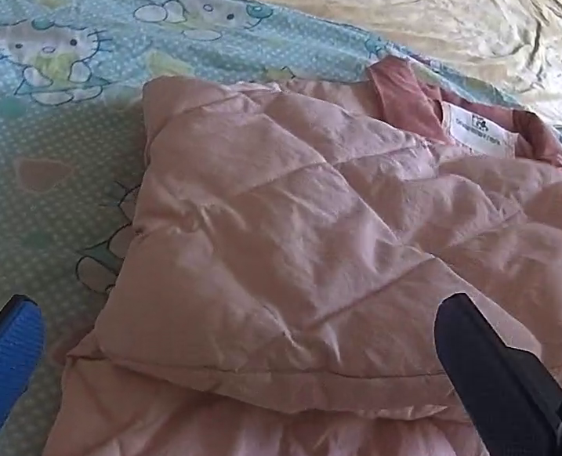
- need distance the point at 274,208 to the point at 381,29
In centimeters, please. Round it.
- roughly 41 centimeters
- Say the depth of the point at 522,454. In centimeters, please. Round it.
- About 7 centimeters.
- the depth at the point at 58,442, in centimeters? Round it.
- 17 centimeters from the camera.
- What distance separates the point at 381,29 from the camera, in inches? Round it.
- About 21 inches.
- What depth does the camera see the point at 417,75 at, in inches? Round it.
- 18 inches from the camera.
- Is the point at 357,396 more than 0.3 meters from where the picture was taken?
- nope
